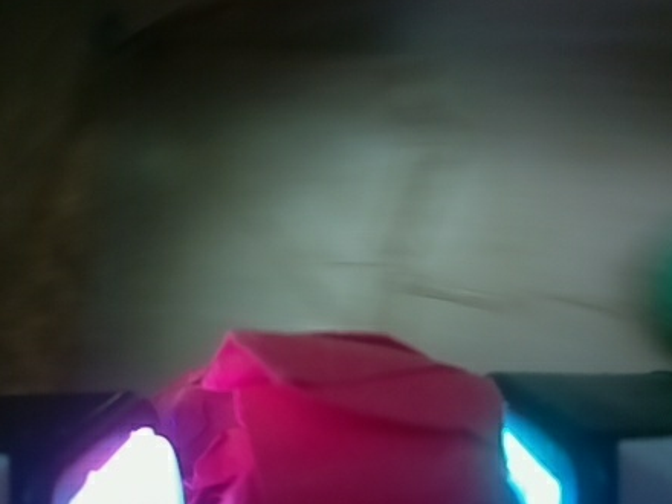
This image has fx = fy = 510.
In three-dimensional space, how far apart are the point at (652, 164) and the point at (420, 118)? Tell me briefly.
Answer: Straight line: 0.072m.
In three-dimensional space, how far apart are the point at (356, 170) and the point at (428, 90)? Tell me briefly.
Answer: Straight line: 0.034m.
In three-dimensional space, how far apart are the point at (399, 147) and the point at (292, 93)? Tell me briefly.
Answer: Straight line: 0.039m.
